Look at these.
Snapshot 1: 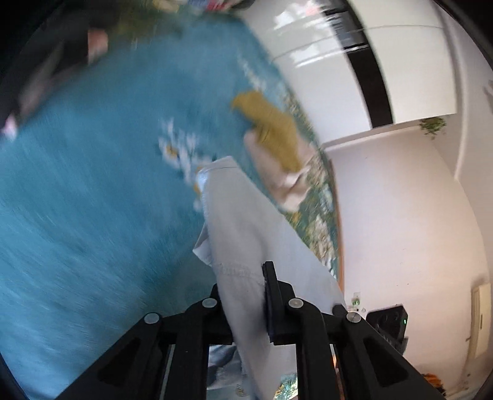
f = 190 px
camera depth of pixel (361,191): 1.5 meters
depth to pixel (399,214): 1.3 meters
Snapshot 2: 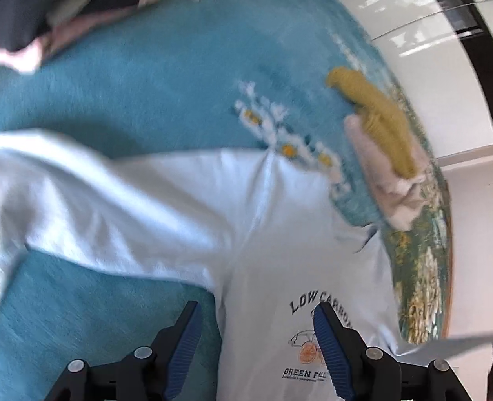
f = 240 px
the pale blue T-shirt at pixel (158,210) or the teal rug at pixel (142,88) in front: The pale blue T-shirt
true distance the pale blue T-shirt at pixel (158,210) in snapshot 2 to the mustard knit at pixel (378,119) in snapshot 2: 0.4 meters
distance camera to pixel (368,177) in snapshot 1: 1.4 meters
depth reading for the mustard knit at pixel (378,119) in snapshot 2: 0.4 meters
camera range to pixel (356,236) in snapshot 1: 1.5 meters
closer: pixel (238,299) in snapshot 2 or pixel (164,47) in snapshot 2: Pixel (238,299) in snapshot 2
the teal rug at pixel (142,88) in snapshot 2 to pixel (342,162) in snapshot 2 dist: 0.3 meters
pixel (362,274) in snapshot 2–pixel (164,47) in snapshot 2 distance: 0.4 meters
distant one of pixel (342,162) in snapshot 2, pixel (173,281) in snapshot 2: Pixel (342,162) in snapshot 2
